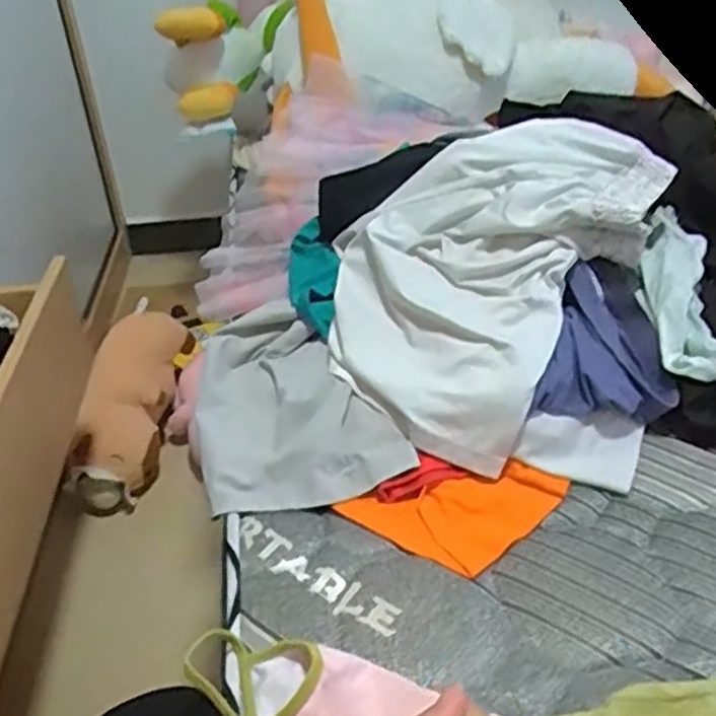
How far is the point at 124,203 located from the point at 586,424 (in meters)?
1.786

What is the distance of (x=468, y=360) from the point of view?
661mm

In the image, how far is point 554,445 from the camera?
64.6 cm

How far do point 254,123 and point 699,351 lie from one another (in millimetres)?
869

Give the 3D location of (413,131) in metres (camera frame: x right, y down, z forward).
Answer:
(0.080, -0.328, 1.098)

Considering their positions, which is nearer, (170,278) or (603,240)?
(603,240)

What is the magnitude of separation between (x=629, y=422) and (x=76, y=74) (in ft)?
5.541

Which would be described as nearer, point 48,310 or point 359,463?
point 359,463

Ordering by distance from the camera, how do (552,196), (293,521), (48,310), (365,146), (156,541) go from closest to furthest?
1. (293,521)
2. (552,196)
3. (48,310)
4. (365,146)
5. (156,541)

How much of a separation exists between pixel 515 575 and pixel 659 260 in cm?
38.8

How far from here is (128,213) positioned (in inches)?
85.42

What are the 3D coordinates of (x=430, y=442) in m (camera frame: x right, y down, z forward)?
(0.062, 0.072, 0.645)

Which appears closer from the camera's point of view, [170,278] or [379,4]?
[379,4]

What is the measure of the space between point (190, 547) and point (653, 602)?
0.885 metres

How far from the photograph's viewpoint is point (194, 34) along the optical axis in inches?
58.72

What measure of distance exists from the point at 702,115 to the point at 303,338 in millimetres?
571

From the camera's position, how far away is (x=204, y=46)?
1.511 meters

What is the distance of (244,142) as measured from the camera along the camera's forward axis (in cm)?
131.7

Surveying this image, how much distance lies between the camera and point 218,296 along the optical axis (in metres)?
0.909

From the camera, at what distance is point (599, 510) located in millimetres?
613

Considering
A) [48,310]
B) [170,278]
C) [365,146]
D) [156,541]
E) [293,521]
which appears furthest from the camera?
[170,278]

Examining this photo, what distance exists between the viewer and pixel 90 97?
1903 mm

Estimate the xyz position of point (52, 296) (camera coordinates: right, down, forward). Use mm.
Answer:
(-405, -81, 1007)
